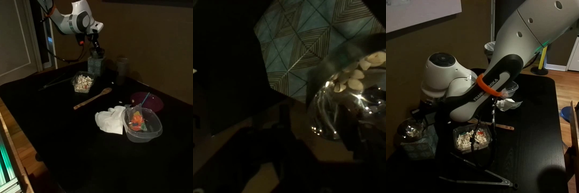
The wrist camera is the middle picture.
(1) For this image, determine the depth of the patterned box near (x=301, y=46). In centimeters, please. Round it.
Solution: approx. 19 cm
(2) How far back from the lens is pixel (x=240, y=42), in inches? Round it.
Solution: approx. 12 in
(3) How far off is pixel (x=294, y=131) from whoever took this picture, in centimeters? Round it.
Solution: approx. 37 cm
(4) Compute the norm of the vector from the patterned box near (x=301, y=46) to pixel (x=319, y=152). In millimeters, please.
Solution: approx. 204 mm
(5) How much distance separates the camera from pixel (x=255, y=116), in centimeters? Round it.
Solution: approx. 43 cm
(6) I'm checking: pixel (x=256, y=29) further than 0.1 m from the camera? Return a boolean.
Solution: true
